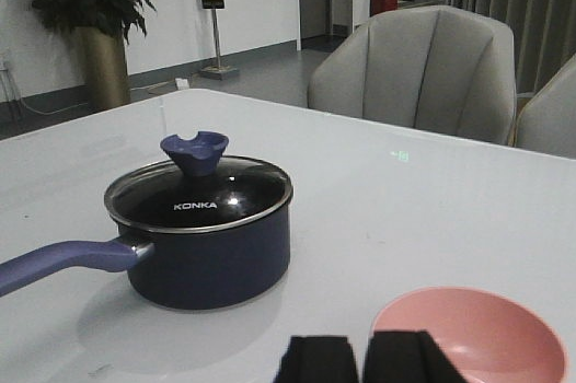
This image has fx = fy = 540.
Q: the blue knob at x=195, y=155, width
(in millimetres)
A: 49 millimetres
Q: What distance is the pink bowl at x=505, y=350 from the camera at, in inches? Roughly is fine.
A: 17 inches
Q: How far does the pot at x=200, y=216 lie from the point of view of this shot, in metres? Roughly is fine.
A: 0.47 metres
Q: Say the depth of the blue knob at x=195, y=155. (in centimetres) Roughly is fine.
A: 48 centimetres
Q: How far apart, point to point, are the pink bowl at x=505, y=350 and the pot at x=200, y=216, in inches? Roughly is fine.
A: 11 inches
